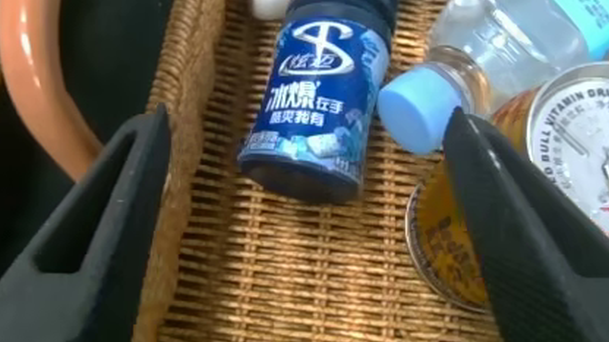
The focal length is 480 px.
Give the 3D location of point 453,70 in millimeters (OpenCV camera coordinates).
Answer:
(58, -39, 188)

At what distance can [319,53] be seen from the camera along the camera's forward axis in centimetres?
18.1

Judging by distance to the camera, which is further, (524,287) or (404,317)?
(404,317)

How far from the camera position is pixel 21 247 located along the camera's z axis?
0.658 ft

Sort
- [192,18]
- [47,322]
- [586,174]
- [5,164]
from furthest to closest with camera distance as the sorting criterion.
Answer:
[5,164]
[192,18]
[586,174]
[47,322]

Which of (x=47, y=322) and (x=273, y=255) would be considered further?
(x=273, y=255)

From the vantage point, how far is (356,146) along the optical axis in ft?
0.587

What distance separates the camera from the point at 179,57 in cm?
15.3

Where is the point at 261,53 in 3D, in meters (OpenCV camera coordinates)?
(-0.022, -0.059, 0.233)

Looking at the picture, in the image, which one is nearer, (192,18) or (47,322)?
(47,322)

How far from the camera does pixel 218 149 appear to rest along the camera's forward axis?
8.47 inches

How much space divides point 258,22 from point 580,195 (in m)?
0.165

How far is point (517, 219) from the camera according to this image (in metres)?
0.092

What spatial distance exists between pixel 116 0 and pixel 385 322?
205 millimetres

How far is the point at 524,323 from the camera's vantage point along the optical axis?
9.1cm

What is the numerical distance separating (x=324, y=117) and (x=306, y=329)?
0.088 meters

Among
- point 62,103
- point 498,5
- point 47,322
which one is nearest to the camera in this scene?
point 47,322

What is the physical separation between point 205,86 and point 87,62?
7.1 cm

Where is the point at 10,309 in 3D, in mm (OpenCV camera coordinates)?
(-49, 23, 77)

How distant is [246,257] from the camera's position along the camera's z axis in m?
0.204

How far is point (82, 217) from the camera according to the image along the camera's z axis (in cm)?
9.6

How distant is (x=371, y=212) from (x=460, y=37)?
83mm

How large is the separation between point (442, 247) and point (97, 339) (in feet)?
0.429
